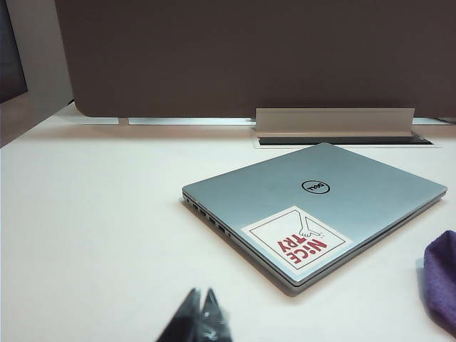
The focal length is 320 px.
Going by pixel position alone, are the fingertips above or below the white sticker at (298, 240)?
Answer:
below
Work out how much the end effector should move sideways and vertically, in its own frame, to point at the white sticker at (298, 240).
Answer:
3.1 inches to the right, then 6.4 inches down
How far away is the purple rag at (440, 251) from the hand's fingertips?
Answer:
13.3 inches
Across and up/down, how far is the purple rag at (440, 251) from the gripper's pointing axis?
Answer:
8.8 inches to the right, then 6.2 inches down
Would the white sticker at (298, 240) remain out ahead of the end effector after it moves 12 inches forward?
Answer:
no
